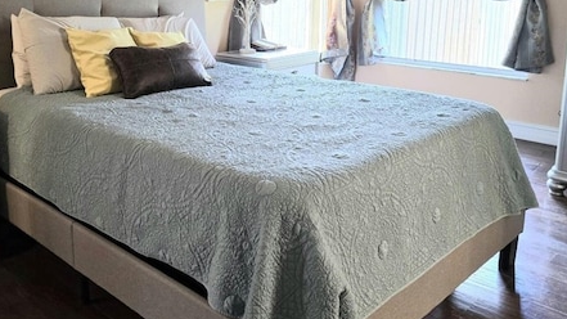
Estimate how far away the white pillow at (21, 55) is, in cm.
278.9
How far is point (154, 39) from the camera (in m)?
2.986
